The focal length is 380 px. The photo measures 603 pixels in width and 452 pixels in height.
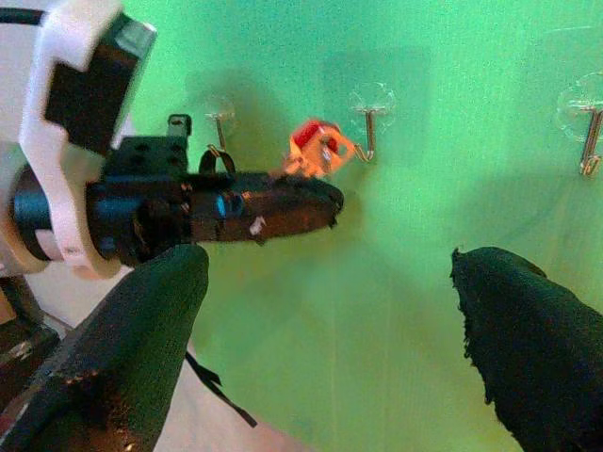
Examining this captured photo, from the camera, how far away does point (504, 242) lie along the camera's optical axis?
177mm

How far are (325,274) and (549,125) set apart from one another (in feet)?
0.47

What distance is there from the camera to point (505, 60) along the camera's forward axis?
5.90 inches

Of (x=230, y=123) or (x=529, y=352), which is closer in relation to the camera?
(x=529, y=352)

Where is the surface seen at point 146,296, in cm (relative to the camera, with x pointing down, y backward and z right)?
(1.4, -7.2, -2.9)

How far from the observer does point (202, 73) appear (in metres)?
0.23

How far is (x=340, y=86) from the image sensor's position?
0.623ft

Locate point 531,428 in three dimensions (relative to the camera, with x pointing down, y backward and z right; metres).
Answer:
(0.038, -0.070, 0.042)

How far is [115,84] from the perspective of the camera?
12.0 centimetres

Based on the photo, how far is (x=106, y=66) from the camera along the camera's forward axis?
0.380 ft

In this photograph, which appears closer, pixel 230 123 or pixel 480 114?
pixel 480 114

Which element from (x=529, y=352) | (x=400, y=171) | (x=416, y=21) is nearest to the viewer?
(x=529, y=352)

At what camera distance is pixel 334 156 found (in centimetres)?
17.4

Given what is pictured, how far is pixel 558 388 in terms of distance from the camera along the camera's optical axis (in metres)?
0.06

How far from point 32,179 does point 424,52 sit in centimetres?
17.3

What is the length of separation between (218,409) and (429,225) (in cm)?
32.4

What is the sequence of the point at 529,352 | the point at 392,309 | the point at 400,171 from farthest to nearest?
the point at 392,309 → the point at 400,171 → the point at 529,352

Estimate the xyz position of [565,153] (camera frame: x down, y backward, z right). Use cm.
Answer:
(-2.7, -15.1, 10.5)

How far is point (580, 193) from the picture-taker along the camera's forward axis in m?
0.15

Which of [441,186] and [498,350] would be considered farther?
[441,186]

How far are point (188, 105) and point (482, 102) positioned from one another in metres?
0.18

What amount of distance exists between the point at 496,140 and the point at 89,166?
16.6 centimetres

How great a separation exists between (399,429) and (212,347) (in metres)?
0.18
